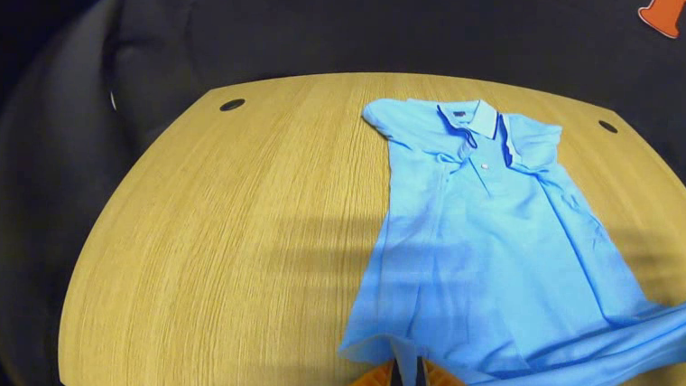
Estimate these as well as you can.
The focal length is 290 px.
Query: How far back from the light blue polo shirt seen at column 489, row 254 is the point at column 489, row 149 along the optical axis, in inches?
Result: 5.5 inches
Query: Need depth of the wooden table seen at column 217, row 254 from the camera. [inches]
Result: 11.5 inches
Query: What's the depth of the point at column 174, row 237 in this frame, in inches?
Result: 12.6 inches
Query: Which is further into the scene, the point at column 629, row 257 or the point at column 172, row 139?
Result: the point at column 172, row 139
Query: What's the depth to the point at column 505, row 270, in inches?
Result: 9.0 inches
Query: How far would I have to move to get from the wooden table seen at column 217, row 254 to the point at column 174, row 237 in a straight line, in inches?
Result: 3.3 inches
